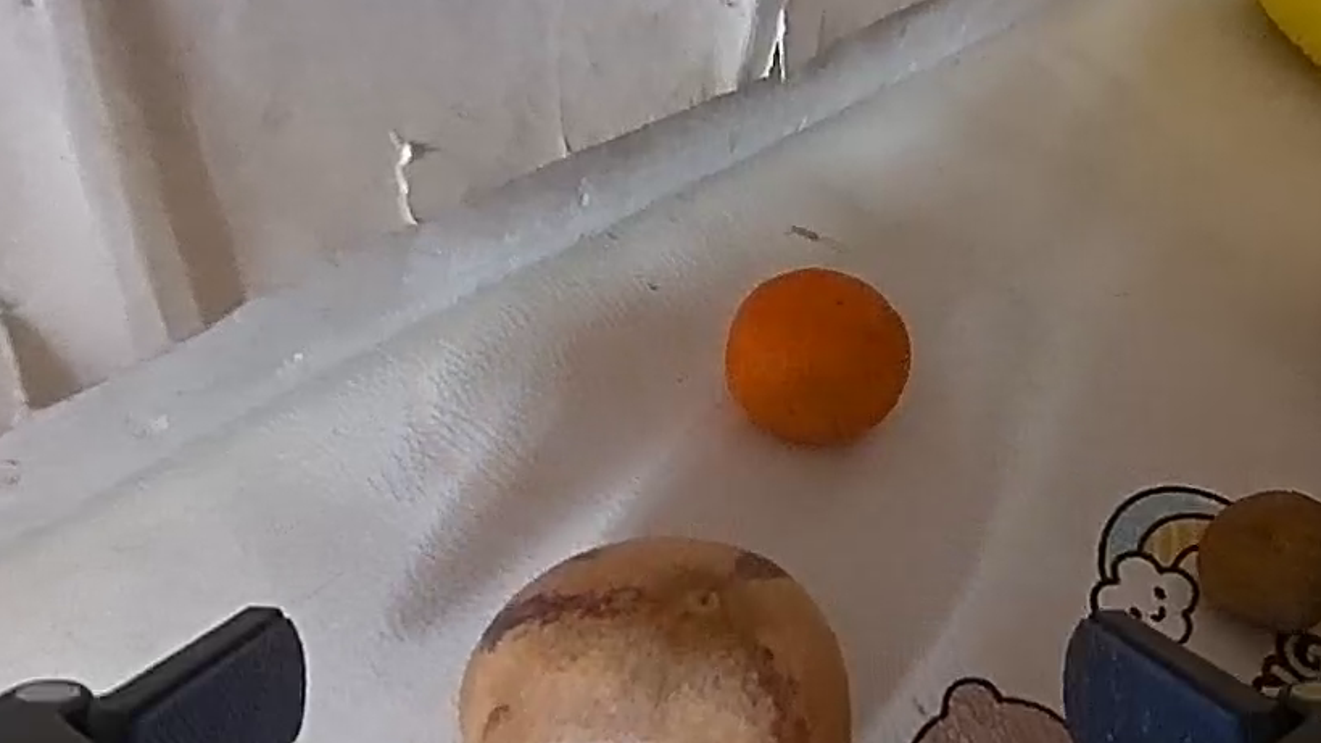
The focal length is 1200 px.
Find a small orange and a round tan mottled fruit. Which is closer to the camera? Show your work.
Small orange: pixel (817, 355), depth ≈ 21.0 cm
Round tan mottled fruit: pixel (654, 718), depth ≈ 13.5 cm
Comparison: 13.5 < 21.0
Answer: round tan mottled fruit
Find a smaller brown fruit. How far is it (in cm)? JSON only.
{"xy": [1273, 561], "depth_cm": 19.5}
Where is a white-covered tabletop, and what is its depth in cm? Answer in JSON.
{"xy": [1076, 179], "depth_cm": 30.7}
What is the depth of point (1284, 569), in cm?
19.4
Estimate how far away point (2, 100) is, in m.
0.123
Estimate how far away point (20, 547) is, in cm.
16.8
